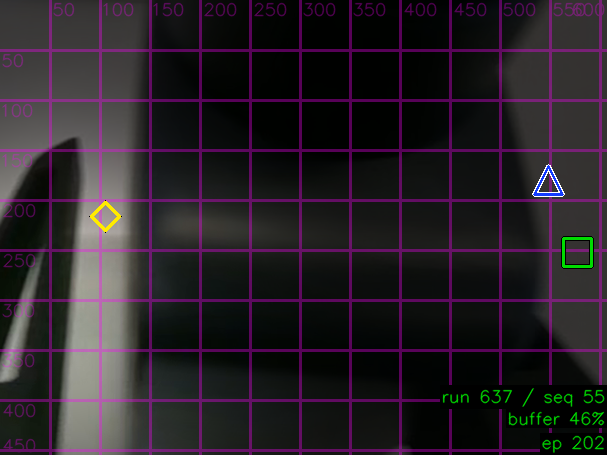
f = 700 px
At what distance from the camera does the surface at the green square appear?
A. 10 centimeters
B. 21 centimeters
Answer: B. 21 centimeters
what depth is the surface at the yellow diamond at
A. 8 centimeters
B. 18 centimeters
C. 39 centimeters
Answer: B. 18 centimeters
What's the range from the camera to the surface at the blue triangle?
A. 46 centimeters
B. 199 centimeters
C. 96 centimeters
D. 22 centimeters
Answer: D. 22 centimeters
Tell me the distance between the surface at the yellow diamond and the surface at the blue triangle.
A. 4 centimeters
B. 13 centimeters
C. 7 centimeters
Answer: B. 13 centimeters
